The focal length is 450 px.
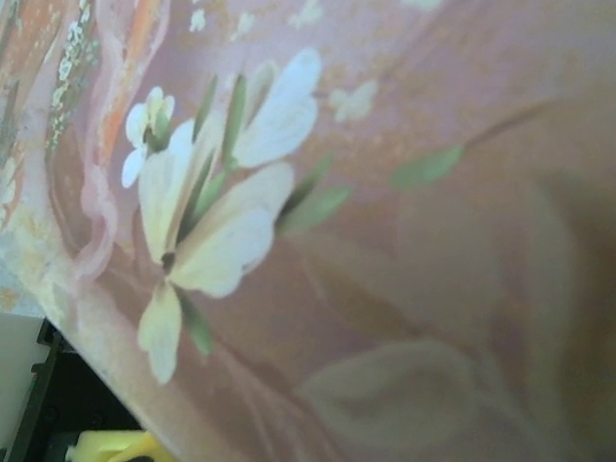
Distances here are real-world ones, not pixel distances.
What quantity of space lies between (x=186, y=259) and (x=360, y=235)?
1.33 inches

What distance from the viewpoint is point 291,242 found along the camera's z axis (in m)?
0.068

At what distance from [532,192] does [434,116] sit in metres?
0.017

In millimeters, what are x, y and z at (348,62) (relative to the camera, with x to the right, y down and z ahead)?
(6, -27, 71)

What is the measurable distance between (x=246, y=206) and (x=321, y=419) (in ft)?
0.114

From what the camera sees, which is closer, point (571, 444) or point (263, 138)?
point (571, 444)

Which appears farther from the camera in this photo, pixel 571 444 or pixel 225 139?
pixel 225 139

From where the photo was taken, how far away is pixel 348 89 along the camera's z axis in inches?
2.73

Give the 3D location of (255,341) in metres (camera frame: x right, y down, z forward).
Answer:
(-0.008, 0.017, 0.068)

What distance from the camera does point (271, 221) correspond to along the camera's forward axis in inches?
2.80

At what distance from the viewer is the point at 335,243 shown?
2.55 inches

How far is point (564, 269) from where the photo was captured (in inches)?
1.99

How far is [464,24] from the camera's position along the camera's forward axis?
6.2 cm

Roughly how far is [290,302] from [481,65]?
4.3cm

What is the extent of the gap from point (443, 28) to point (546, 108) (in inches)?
0.78

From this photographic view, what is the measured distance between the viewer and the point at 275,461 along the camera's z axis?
0.198 ft

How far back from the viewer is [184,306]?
0.256 ft

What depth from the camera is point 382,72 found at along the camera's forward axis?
6.7cm

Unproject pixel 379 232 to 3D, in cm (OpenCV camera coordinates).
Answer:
(1.0, 0.0, 6.2)
